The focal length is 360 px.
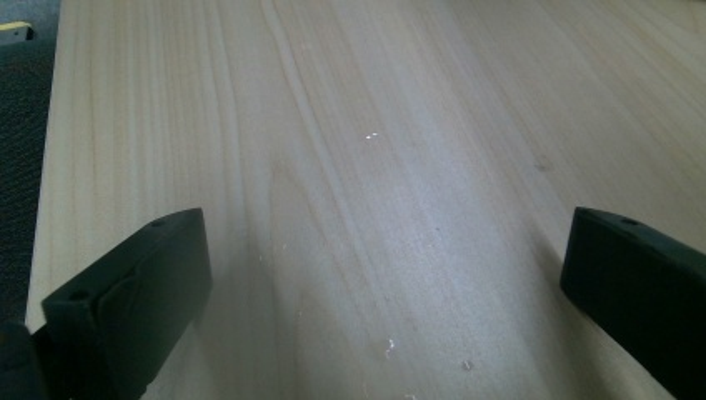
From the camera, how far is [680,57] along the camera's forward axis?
13.4 centimetres

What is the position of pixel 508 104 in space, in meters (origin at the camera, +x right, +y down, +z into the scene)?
(0.055, -0.034, 0.125)

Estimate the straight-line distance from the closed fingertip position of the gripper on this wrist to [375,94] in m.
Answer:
0.049

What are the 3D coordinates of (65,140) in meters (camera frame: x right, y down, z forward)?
(-0.095, -0.020, 0.119)

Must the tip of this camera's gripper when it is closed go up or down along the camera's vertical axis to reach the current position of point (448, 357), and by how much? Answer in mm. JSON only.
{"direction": "down", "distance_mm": 30}

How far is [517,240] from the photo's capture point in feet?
0.335

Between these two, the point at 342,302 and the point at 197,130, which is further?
the point at 197,130

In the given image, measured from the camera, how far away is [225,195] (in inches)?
4.32

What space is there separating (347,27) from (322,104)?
4.1 centimetres

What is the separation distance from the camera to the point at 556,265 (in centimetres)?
9.9

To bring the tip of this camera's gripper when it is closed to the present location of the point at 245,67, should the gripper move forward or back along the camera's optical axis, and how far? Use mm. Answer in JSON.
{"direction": "forward", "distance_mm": 22}

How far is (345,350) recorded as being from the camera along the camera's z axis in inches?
3.51

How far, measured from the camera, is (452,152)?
11.6 cm

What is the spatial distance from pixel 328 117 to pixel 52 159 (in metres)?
0.091

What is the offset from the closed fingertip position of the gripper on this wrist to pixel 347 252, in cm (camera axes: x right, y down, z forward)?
(-1.0, 0.6, -1.1)

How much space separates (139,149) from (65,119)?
31 mm

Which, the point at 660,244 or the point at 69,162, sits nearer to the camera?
the point at 660,244

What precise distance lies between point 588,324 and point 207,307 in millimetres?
98

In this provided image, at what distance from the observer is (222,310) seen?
0.094 m

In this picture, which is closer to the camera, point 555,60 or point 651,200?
point 651,200

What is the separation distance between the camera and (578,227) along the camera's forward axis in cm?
7.9

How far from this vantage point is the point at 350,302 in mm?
95

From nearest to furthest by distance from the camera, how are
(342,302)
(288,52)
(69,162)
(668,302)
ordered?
(668,302)
(342,302)
(69,162)
(288,52)

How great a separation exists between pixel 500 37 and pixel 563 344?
112 mm

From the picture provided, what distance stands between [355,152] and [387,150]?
0.010 metres

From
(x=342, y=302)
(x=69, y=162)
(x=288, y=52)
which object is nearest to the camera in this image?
(x=342, y=302)

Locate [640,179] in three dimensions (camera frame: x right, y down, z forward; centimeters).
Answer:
(8.9, -0.7, 11.1)
